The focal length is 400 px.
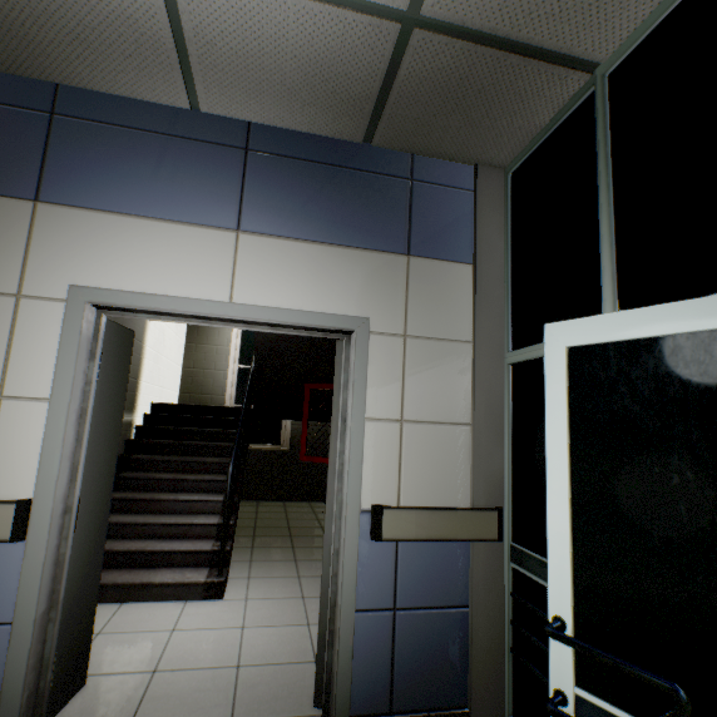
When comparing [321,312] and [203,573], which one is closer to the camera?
[321,312]

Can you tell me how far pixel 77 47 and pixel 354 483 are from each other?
2.55 meters

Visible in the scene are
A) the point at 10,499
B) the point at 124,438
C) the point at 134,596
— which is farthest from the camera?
the point at 124,438

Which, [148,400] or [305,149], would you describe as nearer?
[305,149]

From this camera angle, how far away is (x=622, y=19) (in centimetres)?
170

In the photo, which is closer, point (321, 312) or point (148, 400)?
point (321, 312)

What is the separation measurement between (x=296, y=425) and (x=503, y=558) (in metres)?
6.30

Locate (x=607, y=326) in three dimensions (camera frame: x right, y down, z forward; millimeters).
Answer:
(820, -105, 1333)

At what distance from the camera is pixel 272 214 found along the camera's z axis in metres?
2.31

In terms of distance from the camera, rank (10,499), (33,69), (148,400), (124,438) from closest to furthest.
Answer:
(10,499), (33,69), (124,438), (148,400)

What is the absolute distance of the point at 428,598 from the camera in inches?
85.6

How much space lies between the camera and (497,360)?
2452 mm

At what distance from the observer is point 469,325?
2.48m

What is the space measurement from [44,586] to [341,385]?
1.71 metres

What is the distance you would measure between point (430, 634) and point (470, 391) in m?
1.35

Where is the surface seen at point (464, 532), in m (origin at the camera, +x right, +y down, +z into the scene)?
(0.59, 0.97, 2.22)

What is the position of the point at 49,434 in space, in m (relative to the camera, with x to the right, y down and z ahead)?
(-1.46, 0.36, 1.87)

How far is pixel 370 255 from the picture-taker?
2406 mm

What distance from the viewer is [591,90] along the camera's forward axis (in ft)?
6.51

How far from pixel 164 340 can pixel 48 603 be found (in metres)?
5.17

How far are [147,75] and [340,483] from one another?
7.83 feet

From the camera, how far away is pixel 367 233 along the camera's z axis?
242 centimetres

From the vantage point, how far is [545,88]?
2046mm
